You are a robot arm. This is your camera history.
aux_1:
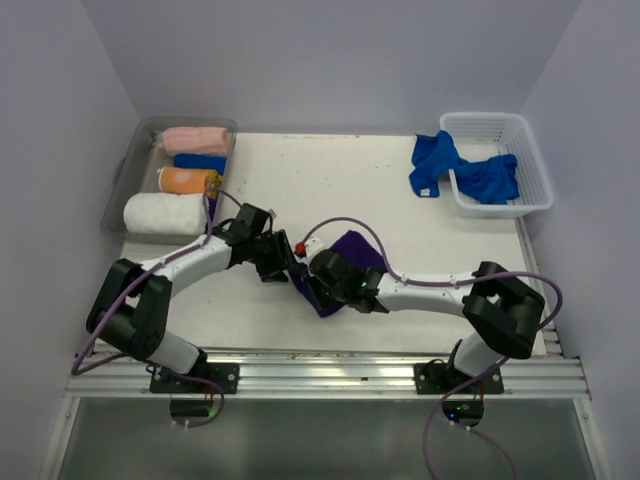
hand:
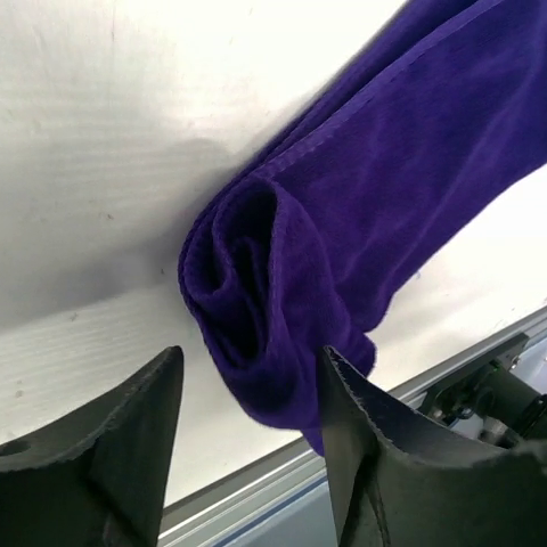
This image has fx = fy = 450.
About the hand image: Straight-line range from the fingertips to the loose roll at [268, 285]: 23 millimetres.
